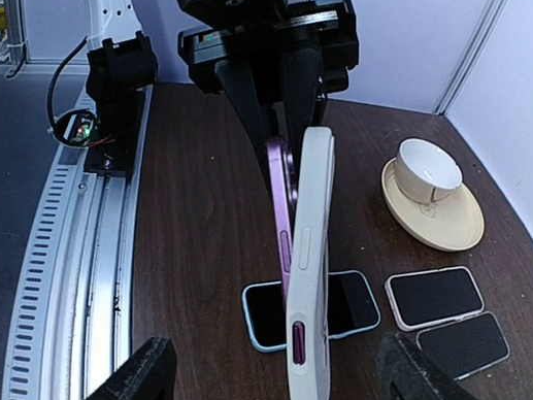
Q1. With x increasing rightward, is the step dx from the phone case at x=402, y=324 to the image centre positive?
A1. no

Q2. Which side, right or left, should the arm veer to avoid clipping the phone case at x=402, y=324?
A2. left

